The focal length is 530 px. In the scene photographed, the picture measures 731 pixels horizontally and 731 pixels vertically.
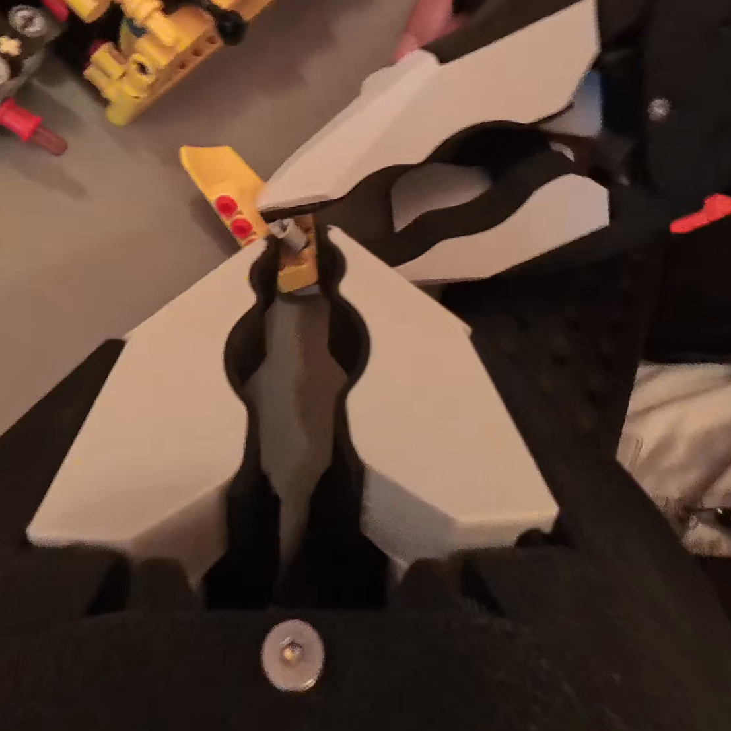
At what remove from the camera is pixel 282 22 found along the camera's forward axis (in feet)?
0.585

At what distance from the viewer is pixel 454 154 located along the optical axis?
19.8cm

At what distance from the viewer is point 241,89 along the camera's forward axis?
0.165 metres

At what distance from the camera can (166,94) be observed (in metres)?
0.147

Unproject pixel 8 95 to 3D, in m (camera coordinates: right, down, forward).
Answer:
(-0.081, -0.061, 0.103)

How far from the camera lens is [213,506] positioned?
0.069 m

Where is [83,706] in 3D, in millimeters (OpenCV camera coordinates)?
(-25, 29, 49)

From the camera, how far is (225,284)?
0.343ft

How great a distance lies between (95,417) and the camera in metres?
0.077

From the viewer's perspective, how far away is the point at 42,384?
0.123 m

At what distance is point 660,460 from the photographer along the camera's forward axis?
264 millimetres

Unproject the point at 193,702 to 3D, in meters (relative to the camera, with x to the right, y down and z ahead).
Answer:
(-0.016, 0.029, 0.050)
